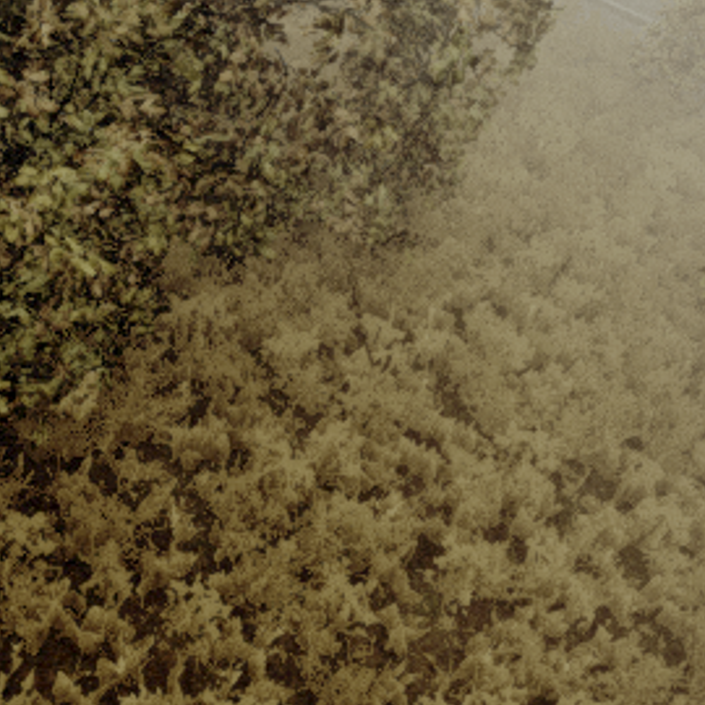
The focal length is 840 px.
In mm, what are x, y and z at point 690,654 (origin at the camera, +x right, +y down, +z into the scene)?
(2524, 2246, 6621)

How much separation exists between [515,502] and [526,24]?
14.2 feet

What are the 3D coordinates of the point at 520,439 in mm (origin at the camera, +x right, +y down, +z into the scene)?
(1473, 751, 7590)

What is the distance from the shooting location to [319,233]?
895 centimetres

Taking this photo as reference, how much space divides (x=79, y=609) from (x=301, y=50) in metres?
9.03

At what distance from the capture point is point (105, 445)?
21.4 ft

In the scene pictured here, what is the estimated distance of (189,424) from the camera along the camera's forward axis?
23.7 ft

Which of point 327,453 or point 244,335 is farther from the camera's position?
point 244,335

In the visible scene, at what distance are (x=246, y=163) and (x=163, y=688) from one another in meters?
3.71

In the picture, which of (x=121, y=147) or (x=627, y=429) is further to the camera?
(x=627, y=429)

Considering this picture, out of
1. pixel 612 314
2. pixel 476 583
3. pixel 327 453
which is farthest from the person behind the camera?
pixel 612 314

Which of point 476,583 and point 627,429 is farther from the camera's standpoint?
point 627,429

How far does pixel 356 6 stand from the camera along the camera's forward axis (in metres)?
5.50

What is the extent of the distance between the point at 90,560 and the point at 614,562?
4.34 m

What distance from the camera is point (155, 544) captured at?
6.36m

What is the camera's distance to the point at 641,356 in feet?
29.5

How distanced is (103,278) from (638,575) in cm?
531

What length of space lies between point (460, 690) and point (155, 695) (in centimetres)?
219

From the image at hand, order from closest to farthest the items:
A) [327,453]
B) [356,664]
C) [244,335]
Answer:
[356,664], [327,453], [244,335]

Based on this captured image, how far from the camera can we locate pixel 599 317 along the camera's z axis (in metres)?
9.58

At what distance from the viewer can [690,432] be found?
816 centimetres

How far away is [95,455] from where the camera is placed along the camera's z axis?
6.73m

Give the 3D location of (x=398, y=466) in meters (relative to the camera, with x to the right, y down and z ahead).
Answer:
(0.39, 0.99, 7.62)
